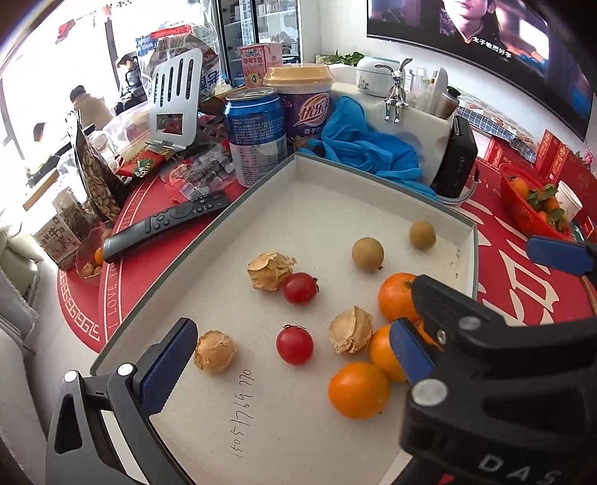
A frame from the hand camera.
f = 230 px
The surface at column 346, row 176 and the surface at column 186, row 264: distance? Give it in mm. 175 mm
Now find how far the surface at column 287, row 430 is from the surface at column 193, row 205. Give it in mm. 226 mm
From the camera, how far is the surface at column 313, row 96? Give it in mm. 205 mm
